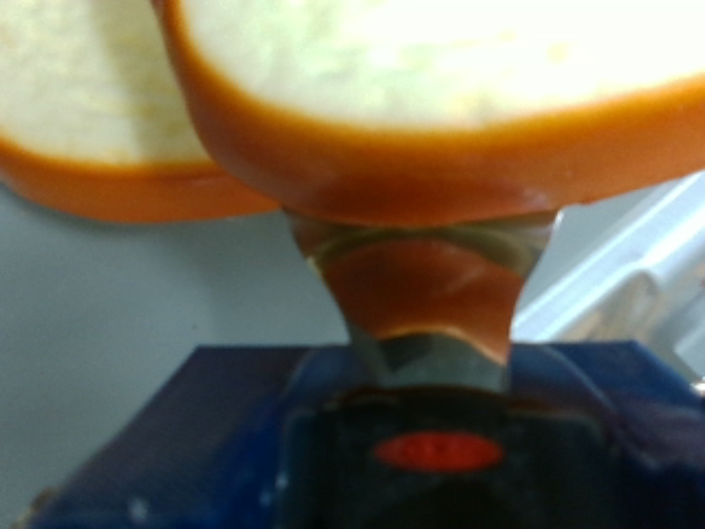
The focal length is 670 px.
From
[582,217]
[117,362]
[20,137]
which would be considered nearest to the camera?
[20,137]

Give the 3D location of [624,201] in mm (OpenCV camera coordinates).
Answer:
(62, -15, 160)

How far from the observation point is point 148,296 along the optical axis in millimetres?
141

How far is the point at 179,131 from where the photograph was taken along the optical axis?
11.5 cm

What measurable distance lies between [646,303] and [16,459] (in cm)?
15.1

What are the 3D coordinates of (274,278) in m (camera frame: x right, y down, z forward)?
(-0.019, 0.003, 0.143)

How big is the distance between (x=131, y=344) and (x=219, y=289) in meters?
0.021

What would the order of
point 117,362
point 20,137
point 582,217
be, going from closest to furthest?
point 20,137
point 117,362
point 582,217

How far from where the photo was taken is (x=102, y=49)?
117 mm

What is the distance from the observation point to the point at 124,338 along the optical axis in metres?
0.139

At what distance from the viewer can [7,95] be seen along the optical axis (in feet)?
0.375

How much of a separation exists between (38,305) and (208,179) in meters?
0.052

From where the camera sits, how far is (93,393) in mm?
136

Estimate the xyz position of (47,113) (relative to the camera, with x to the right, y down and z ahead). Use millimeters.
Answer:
(-53, -25, 114)

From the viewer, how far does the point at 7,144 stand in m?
0.114

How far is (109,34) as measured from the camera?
4.62 inches

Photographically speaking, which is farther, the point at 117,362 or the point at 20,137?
the point at 117,362

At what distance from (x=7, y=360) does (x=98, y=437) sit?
0.024m

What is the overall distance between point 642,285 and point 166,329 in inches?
4.48

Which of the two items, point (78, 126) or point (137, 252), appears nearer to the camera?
point (78, 126)

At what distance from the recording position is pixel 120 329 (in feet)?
0.456
